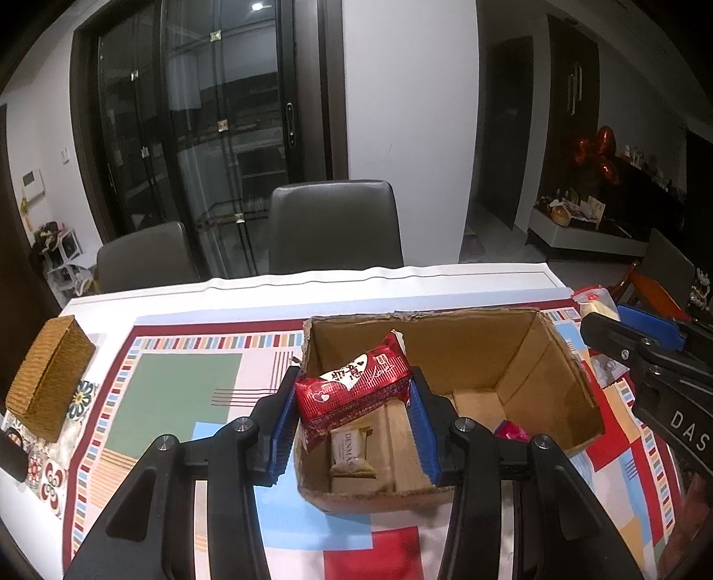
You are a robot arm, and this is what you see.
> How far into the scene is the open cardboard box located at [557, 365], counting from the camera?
20.0 cm
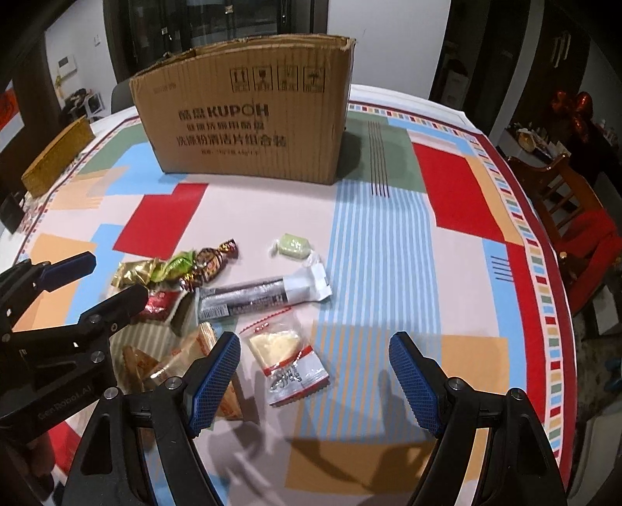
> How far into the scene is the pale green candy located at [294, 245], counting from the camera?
19.4 cm
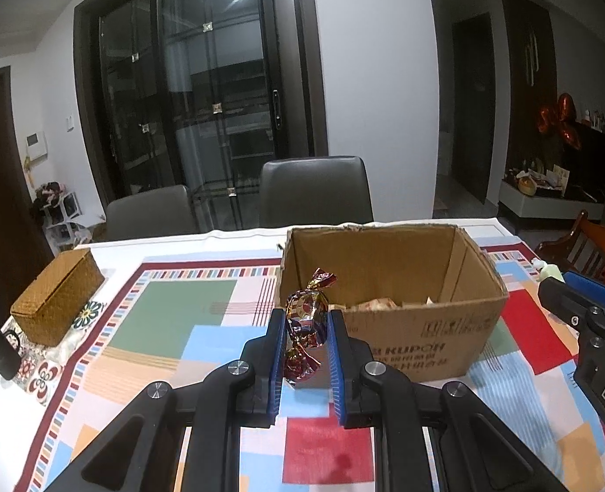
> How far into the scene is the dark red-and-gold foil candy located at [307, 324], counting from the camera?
11.0 cm
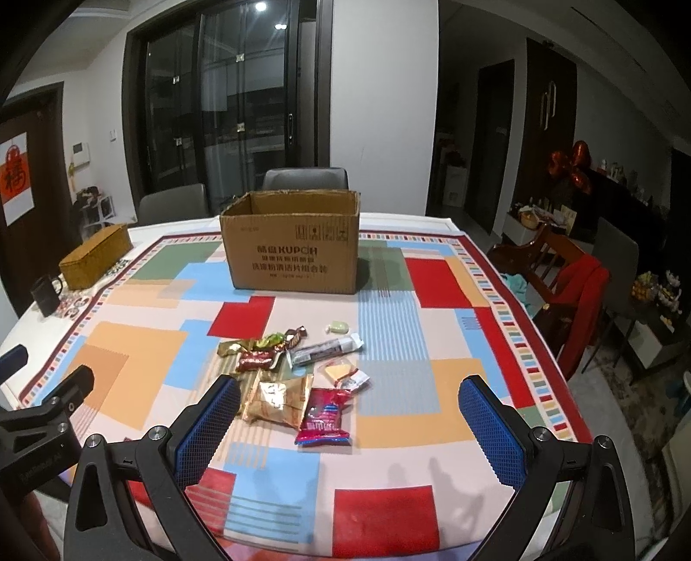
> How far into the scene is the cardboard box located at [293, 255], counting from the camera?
42.2 cm
